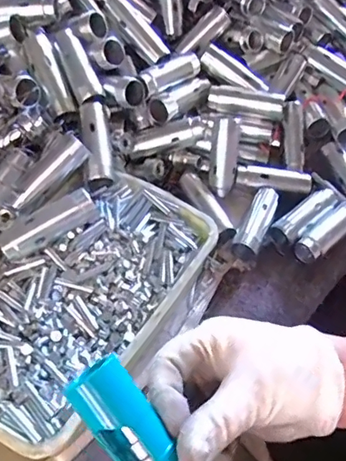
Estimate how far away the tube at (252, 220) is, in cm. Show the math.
Endpoints: (272, 188), (240, 259)
Actual size ≈ 6.5 cm
Size in the image = √((272 - 240)² + (259 - 188)²) = 78 px
Focal length ≈ 480 px
Depth = focal length · actual size / size in the image = 480 · 6.5 / 78 = 40.0 cm
